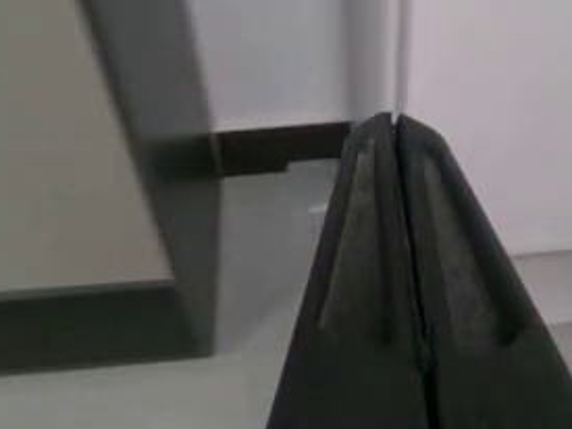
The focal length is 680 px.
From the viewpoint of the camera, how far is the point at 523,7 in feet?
1.236

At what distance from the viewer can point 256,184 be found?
810 millimetres

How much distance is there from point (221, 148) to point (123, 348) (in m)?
0.255

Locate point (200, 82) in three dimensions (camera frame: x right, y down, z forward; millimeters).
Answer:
(-87, -138, 708)

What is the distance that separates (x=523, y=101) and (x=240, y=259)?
0.388 meters

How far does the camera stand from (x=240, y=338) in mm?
674

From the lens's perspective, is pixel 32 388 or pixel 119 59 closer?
pixel 119 59

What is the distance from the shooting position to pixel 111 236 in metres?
0.516

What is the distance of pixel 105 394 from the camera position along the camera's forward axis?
2.118 ft

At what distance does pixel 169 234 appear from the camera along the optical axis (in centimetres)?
52.4

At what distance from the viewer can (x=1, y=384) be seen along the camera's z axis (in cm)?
66.1

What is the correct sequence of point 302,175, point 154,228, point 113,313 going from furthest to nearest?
point 302,175 → point 113,313 → point 154,228

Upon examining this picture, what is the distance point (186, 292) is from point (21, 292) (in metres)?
0.128

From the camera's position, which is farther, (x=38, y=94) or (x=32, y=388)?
(x=32, y=388)

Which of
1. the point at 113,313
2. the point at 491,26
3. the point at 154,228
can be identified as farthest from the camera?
the point at 113,313

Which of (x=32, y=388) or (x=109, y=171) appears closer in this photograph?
(x=109, y=171)

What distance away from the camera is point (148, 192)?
484mm

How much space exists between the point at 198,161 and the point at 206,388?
212 mm

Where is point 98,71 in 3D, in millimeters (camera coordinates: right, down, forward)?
(-108, -84, 403)

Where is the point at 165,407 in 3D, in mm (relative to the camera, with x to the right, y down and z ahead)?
(-106, 172, 634)

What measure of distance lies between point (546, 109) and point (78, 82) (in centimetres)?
29.7

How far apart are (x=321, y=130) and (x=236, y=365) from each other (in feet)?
0.927

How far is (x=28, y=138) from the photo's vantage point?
44.1 cm
